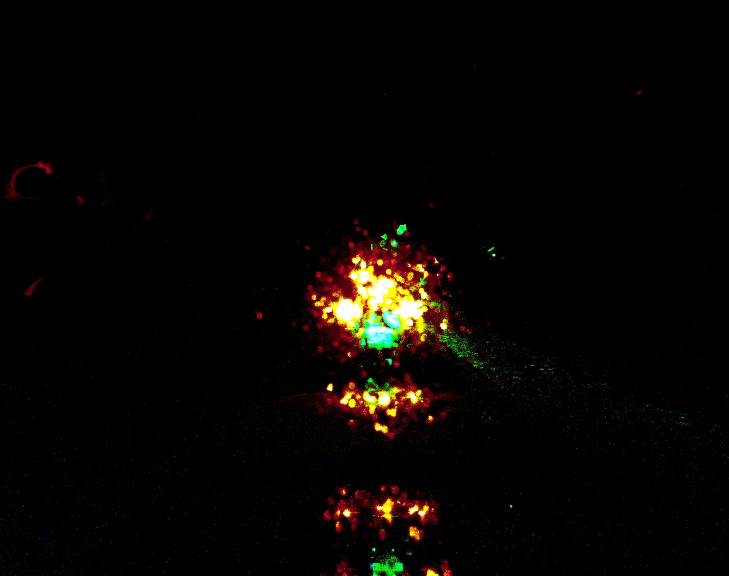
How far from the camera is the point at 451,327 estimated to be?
343 inches

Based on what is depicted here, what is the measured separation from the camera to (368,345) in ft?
18.8

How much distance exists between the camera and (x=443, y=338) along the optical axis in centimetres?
707

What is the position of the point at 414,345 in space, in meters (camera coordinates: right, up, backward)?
(0.96, -1.24, -5.78)

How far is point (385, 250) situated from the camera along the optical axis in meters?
50.5

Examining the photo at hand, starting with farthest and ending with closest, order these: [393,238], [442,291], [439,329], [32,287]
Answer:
[393,238], [442,291], [32,287], [439,329]

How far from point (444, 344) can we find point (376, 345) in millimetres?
1831

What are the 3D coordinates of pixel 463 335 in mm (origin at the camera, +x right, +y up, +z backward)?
(2562, -1306, -7406)

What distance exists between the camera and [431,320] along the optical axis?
1051 cm

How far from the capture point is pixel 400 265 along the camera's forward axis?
1964 inches

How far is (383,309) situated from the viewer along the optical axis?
5821 millimetres

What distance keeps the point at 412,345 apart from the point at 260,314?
38.3ft

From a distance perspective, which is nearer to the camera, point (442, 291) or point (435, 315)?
point (435, 315)

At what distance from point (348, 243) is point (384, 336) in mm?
47302

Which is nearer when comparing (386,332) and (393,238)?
(386,332)

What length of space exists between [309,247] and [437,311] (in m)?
61.4

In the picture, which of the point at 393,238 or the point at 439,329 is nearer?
the point at 439,329

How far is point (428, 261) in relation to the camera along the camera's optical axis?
90.0 ft

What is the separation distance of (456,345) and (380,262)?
44.8 metres

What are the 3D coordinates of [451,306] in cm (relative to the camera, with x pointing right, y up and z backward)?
(381, -90, -1263)

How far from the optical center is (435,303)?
16336 millimetres

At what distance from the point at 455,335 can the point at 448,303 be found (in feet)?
19.7

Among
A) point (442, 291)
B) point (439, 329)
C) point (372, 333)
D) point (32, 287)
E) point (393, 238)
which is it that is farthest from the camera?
point (393, 238)
